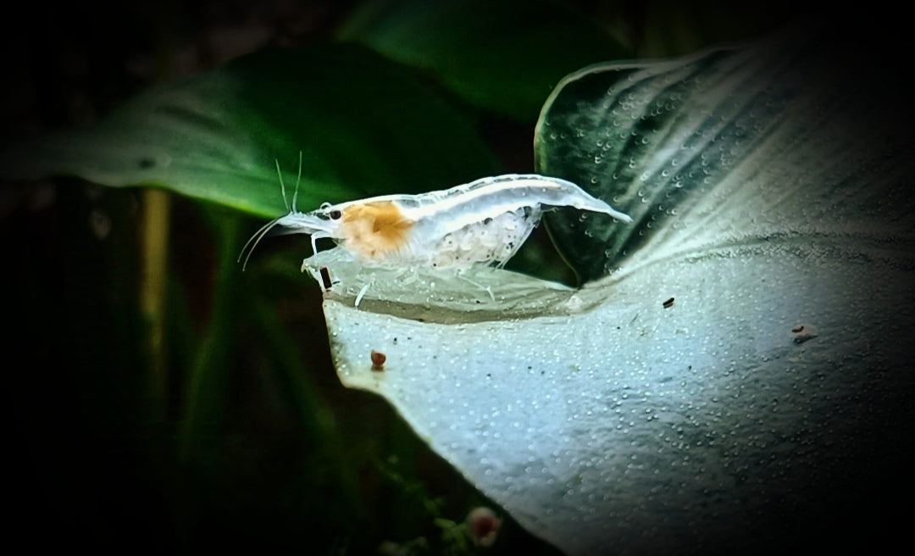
Lengthwise, the shrimp located at (439, 220) comes in at around 0.028 m.
Width-wise, the shrimp located at (439, 220) comes in at 0.005 m.
The z-distance from the camera to the shrimp located at (439, 220) is 0.062 m.
